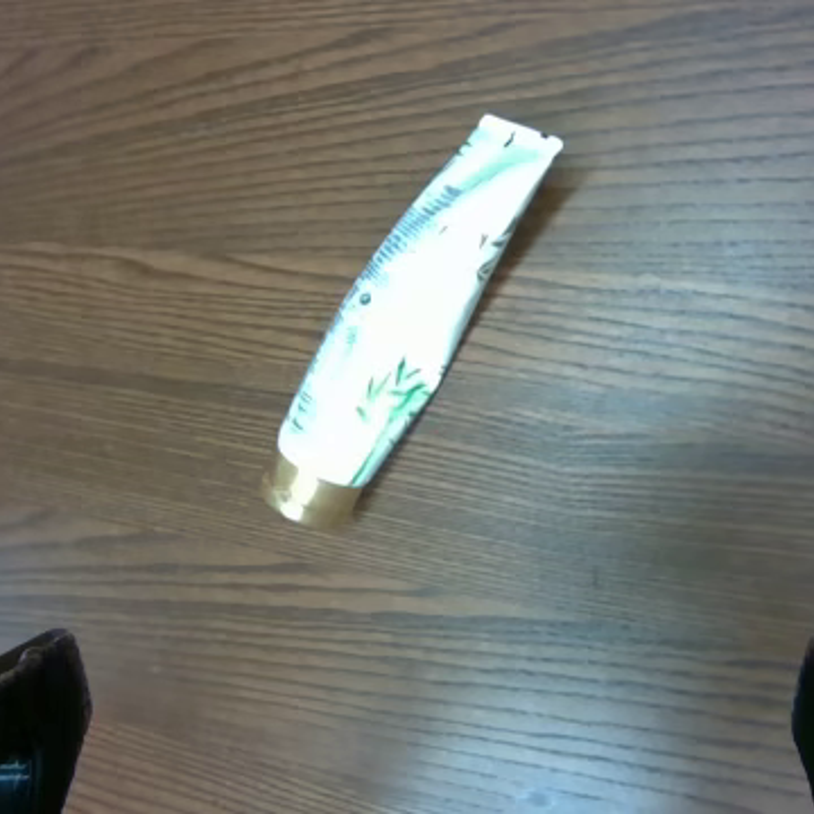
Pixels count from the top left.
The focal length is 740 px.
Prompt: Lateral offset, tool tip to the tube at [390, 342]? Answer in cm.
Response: 2.3 cm left.

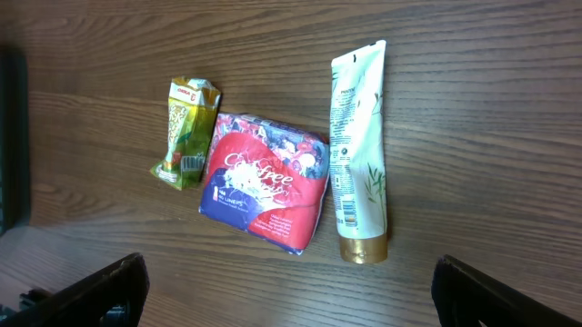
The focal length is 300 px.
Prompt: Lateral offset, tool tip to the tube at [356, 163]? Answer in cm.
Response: 6.4 cm right.

